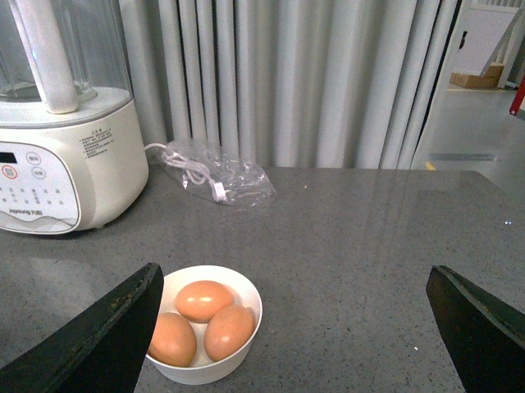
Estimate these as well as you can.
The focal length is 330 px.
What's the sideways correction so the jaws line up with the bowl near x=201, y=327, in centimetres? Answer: About 7.0 centimetres to the left.
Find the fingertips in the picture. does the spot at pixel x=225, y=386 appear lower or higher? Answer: In the picture, the spot at pixel x=225, y=386 appears lower than the fingertips.
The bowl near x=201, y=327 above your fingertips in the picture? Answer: No.
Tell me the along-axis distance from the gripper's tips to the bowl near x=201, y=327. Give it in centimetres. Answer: 14.1 centimetres.
